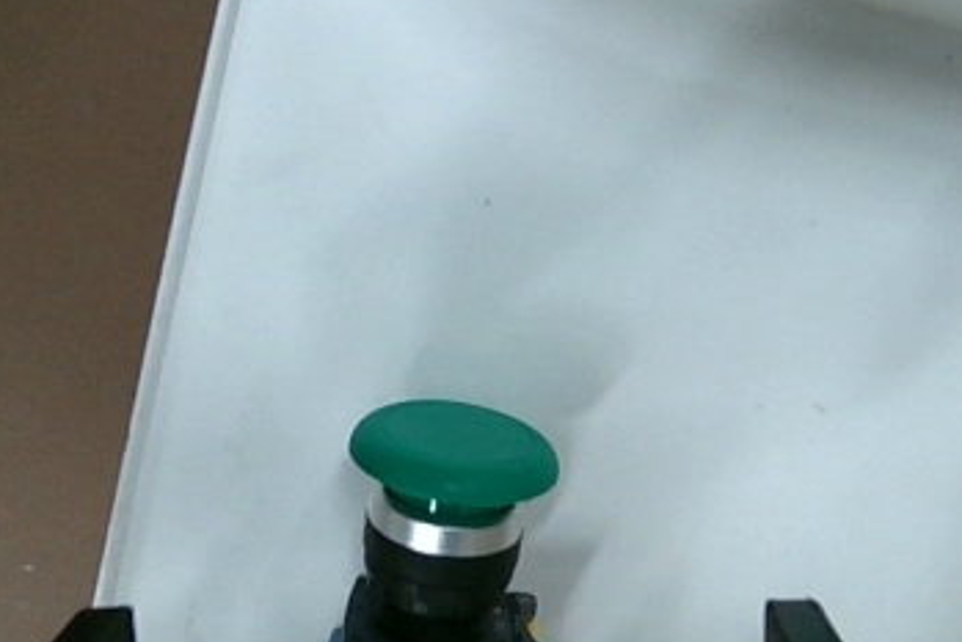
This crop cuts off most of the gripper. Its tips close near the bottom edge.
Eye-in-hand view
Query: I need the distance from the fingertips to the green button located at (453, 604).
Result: The green button located at (453, 604) sits 26 mm from the gripper's fingertips.
